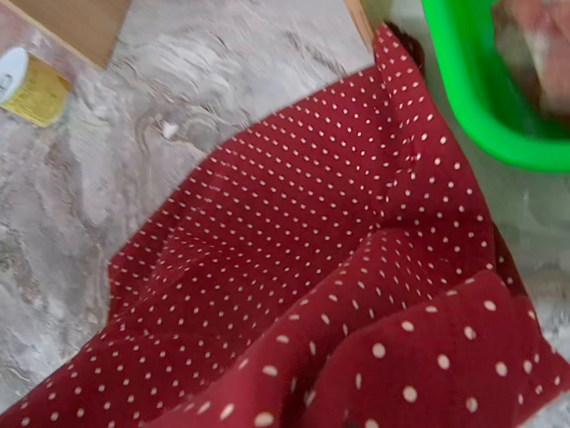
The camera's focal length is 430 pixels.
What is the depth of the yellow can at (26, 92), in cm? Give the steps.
Actual span: about 7.1 cm
Opposite edges: (16, 114), (42, 61)
Span in the image = sqrt((42 - 16)^2 + (114 - 61)^2) = 59 px
Distance = focal length * actual span / span in the image = 430 * 7.1 / 59 = 51.7 cm
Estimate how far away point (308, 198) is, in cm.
36.3
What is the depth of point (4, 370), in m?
0.474
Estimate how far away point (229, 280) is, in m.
0.345
